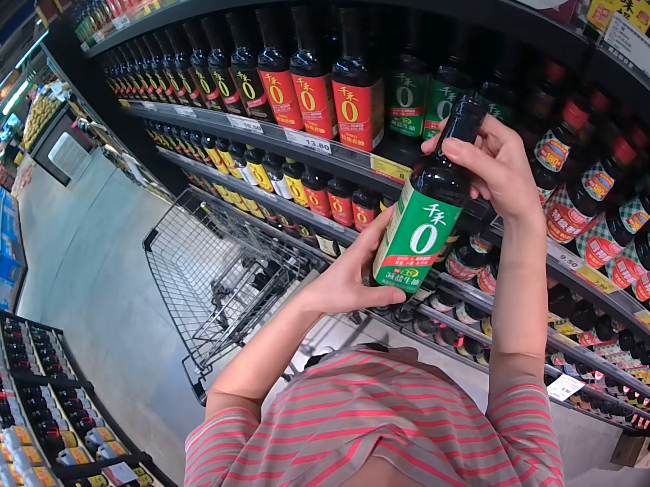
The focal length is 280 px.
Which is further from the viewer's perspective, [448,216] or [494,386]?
[494,386]

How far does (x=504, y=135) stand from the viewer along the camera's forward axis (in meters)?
0.208

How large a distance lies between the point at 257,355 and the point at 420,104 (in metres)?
0.410

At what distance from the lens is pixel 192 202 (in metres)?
1.118

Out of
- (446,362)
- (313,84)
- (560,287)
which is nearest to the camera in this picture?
(313,84)

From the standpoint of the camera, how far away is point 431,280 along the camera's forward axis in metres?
0.650

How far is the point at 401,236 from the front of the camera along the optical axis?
0.277 metres

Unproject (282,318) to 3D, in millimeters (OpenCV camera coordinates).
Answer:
(-54, 93, 334)

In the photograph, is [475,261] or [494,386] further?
[475,261]

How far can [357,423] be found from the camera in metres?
0.221

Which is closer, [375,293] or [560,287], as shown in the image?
[375,293]

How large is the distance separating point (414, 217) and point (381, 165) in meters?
0.157

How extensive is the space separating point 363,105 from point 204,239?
1.076m

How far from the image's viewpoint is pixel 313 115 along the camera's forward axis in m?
0.387

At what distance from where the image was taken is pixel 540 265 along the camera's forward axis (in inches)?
9.57

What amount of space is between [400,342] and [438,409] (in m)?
1.157

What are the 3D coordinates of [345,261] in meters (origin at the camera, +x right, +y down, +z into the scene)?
(0.023, 0.020, 0.314)

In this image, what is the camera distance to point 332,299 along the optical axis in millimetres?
313

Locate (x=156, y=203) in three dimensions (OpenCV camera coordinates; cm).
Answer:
(-134.8, -33.2, 190.4)

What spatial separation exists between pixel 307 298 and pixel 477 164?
237 millimetres

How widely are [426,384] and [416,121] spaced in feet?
1.205

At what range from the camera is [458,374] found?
40.93 inches

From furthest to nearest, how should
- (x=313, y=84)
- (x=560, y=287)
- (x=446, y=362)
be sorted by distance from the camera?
(x=446, y=362) → (x=560, y=287) → (x=313, y=84)
